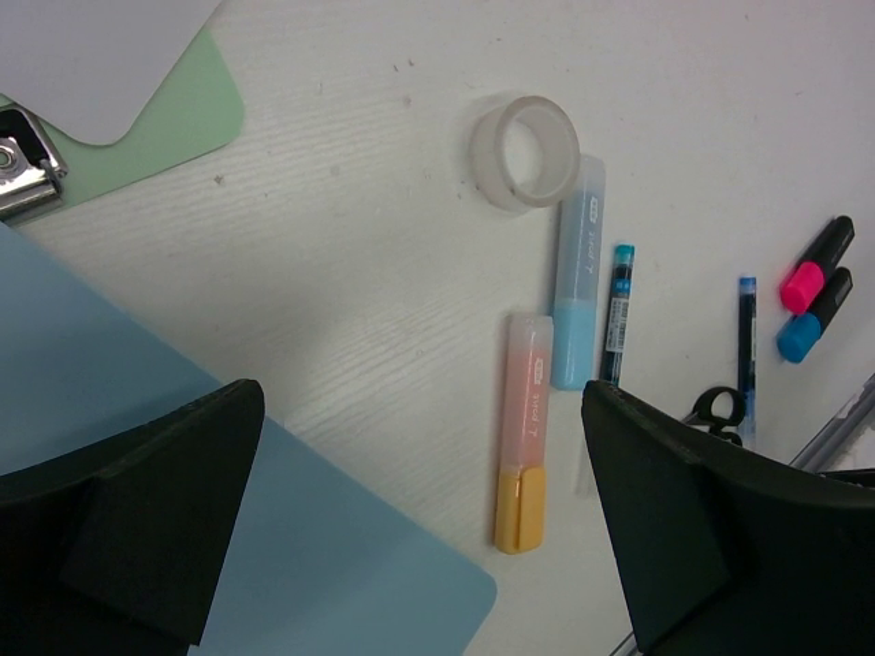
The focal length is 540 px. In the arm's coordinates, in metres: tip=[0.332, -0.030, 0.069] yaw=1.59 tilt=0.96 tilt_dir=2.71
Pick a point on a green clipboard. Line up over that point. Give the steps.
Green clipboard: at (193, 115)
Spot straight below the gripper: (327, 367)
Gap right in the image ≈ -0.047 m
Gap up in the image ≈ 0.089 m
Image right, in the arm's axes = (cos(yaw), sin(yaw)) = (cos(1.59), sin(1.59)) = (-0.019, 1.000)
Image up, in the arm's axes = (-sin(yaw), cos(yaw)) = (-1.000, -0.019)
Move = gap right × image right + gap up × image up = -0.047 × (-0.019, 1.000) + 0.089 × (-1.000, -0.019) = (-0.088, -0.049) m
Target = tip + move = (0.332, -0.030) + (-0.088, -0.049) = (0.244, -0.079) m
Distance to move = √((-0.088)² + (-0.049)²) = 0.101 m
Lined up already (within 0.02 m)? 0.101 ≥ 0.02, so no
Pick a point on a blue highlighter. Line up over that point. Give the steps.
Blue highlighter: at (581, 212)
Spot straight below the gripper: (327, 367)
Gap right in the image ≈ 0.126 m
Gap up in the image ≈ 0.069 m
Image right, in the arm's axes = (cos(yaw), sin(yaw)) = (cos(1.59), sin(1.59)) = (-0.019, 1.000)
Image up, in the arm's axes = (-sin(yaw), cos(yaw)) = (-1.000, -0.019)
Move = gap right × image right + gap up × image up = 0.126 × (-0.019, 1.000) + 0.069 × (-1.000, -0.019) = (-0.071, 0.125) m
Target = tip + move = (0.332, -0.030) + (-0.071, 0.125) = (0.261, 0.095) m
Distance to move = √((-0.071)² + 0.125²) = 0.144 m
Lined up already (within 0.02 m)? 0.144 ≥ 0.02, so no
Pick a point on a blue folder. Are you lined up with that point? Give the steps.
Blue folder: at (330, 573)
Spot straight below the gripper: (327, 367)
Gap right in the image ≈ -0.004 m
Gap up in the image ≈ -0.082 m
Image right, in the arm's axes = (cos(yaw), sin(yaw)) = (cos(1.59), sin(1.59)) = (-0.019, 1.000)
Image up, in the arm's axes = (-sin(yaw), cos(yaw)) = (-1.000, -0.019)
Move = gap right × image right + gap up × image up = -0.004 × (-0.019, 1.000) + (-0.082) × (-1.000, -0.019) = (0.082, -0.002) m
Target = tip + move = (0.332, -0.030) + (0.082, -0.002) = (0.414, -0.032) m
Distance to move = √(0.082² + (-0.002)²) = 0.082 m
Lined up (within 0.02 m)? 0.082 ≥ 0.02, so no
